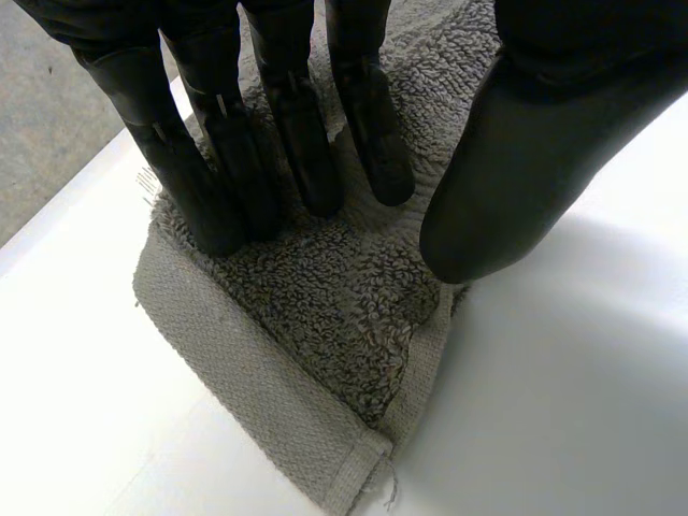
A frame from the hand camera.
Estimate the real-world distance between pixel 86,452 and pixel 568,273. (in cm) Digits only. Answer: 34.0
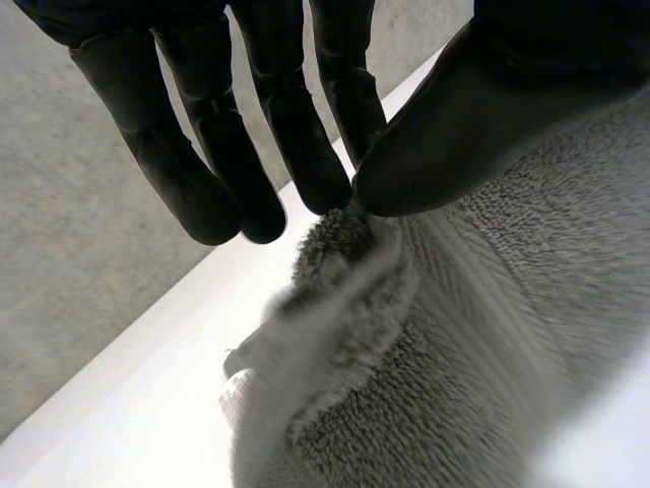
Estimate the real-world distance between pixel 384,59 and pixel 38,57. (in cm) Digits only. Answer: 58.2
